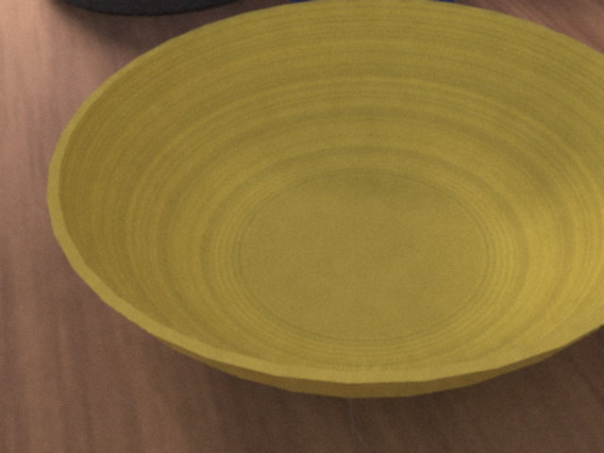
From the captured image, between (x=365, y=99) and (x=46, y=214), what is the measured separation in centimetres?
11.8

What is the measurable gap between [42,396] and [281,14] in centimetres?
15.2

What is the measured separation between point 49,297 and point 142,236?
0.122 ft

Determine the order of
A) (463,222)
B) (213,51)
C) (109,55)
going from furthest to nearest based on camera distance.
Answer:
(109,55)
(213,51)
(463,222)

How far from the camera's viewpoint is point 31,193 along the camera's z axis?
29.3 cm

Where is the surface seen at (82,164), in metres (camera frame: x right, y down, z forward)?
(-0.063, -0.018, 0.236)

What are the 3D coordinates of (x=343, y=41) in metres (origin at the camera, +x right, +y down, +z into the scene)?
(0.015, -0.066, 0.295)

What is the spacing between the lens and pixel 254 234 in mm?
264

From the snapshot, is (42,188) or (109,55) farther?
(109,55)

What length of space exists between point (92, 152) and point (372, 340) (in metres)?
0.098

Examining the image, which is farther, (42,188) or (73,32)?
(73,32)

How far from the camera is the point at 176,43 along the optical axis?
0.905 feet

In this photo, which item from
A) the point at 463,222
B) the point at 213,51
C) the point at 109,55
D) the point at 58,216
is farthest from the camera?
the point at 109,55

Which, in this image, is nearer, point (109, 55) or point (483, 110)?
point (483, 110)

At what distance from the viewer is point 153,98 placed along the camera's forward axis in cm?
27.0

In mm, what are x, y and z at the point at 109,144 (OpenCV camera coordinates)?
(-58, -25, 251)

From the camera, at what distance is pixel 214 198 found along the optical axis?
10.70 inches

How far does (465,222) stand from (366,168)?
42mm

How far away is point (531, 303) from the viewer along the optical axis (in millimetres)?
227

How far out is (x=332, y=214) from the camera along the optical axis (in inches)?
10.61

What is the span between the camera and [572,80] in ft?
0.859

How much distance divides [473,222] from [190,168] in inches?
3.68

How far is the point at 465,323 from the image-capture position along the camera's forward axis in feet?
0.755
